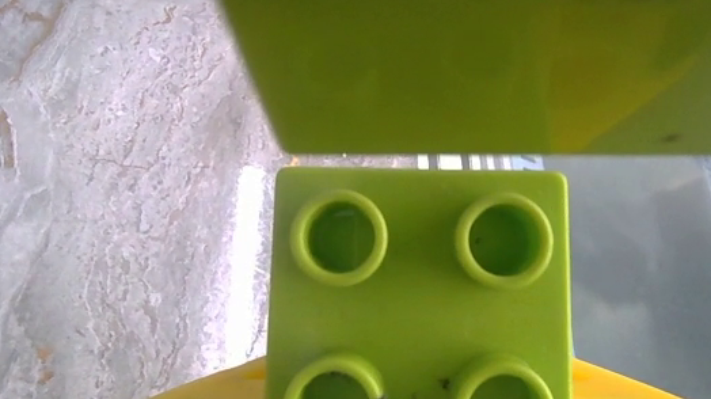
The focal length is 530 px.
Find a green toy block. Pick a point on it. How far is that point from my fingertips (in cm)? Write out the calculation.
Where the fingertips would meet: pixel (413, 377), depth: about 9.3 cm
Green toy block: pixel (418, 376), depth: about 5.4 cm
Ahead = object depth - fingertip depth = 5.4 - 9.3 = -3.9 cm
Right of the fingertips: about 0.0 cm
Down from the fingertips: about -1.5 cm
Straight-line distance = sqrt(ahead^2 + right^2 + down^2) = sqrt((-3.9)^2 + 0.0^2 + (-1.5)^2) = 4.2 cm
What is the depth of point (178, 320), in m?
0.204
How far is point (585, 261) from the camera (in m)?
0.406
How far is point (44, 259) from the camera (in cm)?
18.2
